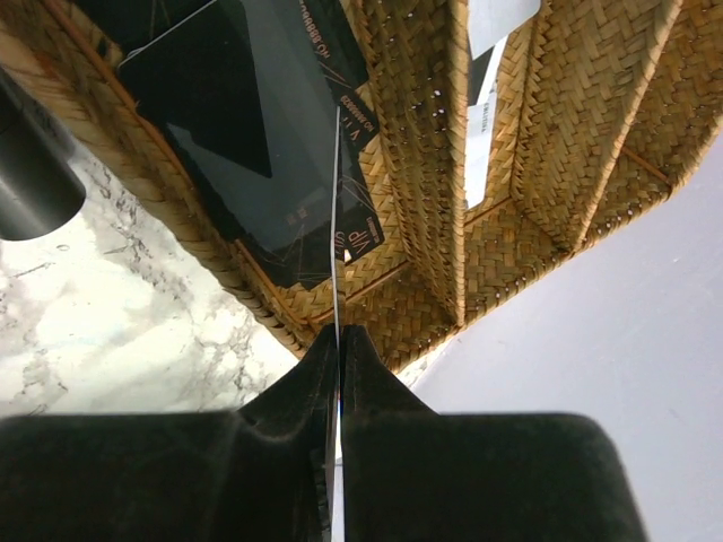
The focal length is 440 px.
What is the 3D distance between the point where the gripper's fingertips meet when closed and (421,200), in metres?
0.077

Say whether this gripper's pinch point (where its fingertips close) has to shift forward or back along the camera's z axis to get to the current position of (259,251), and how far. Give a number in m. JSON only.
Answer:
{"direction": "forward", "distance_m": 0.058}

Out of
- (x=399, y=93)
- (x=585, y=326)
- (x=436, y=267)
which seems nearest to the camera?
(x=399, y=93)

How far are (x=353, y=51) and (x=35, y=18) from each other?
0.306 feet

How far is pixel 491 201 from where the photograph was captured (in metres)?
0.290

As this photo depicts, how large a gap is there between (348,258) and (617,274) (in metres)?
0.223

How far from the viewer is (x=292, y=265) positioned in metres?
0.228

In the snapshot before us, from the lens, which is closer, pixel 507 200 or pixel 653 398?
pixel 507 200

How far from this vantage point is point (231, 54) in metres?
0.136

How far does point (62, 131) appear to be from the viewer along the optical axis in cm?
13.3

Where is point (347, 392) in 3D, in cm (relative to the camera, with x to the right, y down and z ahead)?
(-0.4, 2.4, 8.8)

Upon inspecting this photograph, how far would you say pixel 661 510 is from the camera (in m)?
0.334

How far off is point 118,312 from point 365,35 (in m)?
0.158

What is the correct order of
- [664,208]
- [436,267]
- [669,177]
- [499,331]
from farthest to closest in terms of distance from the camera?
[499,331] → [664,208] → [669,177] → [436,267]

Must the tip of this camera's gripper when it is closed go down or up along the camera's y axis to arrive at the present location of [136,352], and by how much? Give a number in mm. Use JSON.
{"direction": "down", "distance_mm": 21}

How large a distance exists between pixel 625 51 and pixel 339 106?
0.110 metres

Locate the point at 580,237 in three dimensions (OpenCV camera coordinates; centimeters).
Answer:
(12.2, -2.1, 25.1)

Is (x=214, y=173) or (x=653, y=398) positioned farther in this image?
(x=653, y=398)

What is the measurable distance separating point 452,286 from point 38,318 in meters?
0.184

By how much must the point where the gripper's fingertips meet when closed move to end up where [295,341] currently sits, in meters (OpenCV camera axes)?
(-0.022, 0.007, 0.029)

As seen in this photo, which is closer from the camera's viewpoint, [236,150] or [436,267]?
[236,150]

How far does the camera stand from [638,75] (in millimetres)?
165

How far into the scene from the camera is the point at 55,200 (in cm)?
12.3

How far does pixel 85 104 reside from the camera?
8.1 cm

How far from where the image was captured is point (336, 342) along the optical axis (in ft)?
0.408

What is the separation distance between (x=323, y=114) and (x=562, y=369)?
1.051ft

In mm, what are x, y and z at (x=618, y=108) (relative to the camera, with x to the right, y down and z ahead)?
(105, -69, 182)
